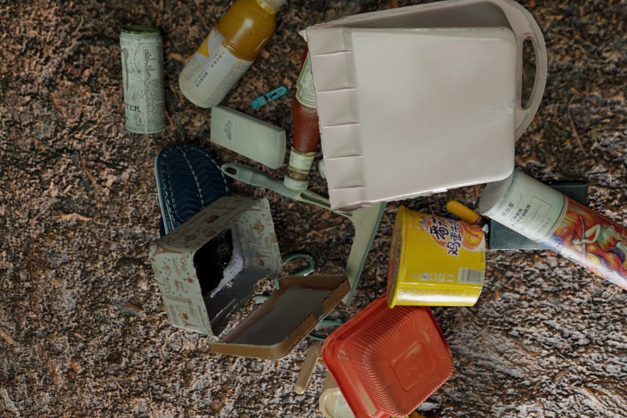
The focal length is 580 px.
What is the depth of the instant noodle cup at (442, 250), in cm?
77.0
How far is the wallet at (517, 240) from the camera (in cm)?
75.6
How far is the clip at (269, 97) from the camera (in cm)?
80.1
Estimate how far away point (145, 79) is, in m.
0.796
